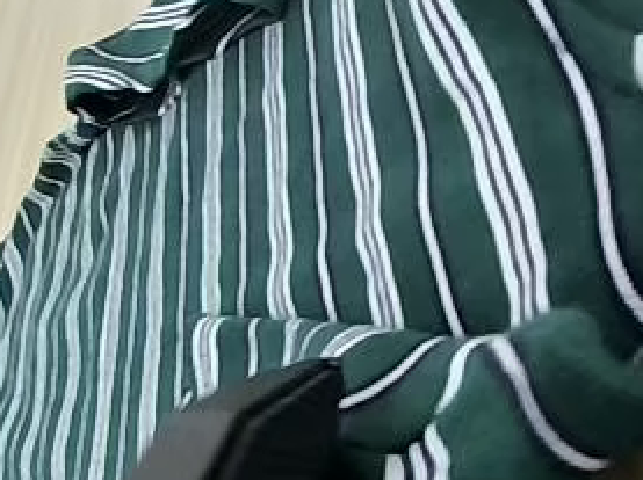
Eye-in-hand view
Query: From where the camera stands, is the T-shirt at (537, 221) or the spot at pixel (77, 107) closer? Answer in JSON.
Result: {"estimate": "T-shirt at (537, 221)"}
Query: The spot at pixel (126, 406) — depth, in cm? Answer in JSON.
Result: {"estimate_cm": 21.8}
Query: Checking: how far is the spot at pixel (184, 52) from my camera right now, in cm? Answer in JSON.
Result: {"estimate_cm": 24.8}
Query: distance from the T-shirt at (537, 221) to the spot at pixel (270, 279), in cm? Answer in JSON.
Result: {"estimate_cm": 8.4}
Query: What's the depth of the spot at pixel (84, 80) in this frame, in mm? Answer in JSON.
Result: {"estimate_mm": 290}
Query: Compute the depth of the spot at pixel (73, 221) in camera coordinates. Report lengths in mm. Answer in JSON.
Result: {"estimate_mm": 322}
